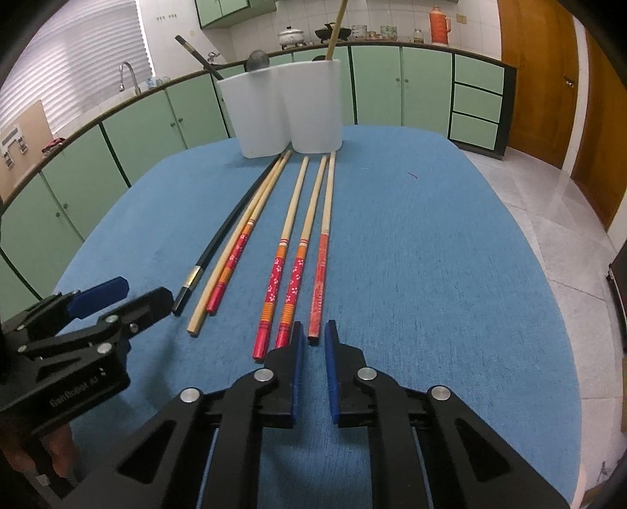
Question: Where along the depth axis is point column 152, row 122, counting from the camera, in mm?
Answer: 1027

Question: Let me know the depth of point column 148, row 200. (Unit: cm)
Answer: 28.6

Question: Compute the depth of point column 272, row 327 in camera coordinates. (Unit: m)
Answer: 0.132

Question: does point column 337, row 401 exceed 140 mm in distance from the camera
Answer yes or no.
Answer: No

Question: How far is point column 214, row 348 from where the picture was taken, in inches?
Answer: 5.0

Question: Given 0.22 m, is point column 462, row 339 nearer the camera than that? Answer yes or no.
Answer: Yes

